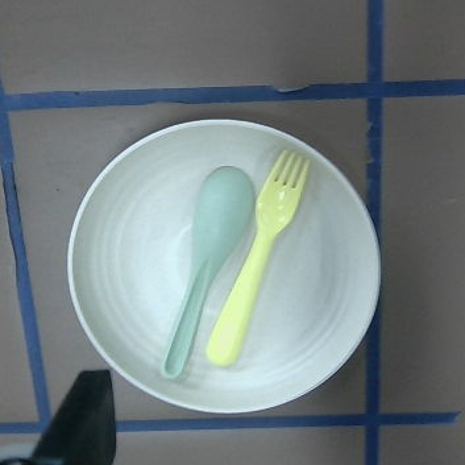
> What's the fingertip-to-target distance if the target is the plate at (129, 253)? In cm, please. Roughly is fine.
~28 centimeters
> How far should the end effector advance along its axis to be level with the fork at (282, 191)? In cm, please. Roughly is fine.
~25 centimeters
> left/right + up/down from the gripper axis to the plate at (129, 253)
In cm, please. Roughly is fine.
left 10 centimeters, then down 3 centimeters
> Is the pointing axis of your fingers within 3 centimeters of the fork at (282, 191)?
yes
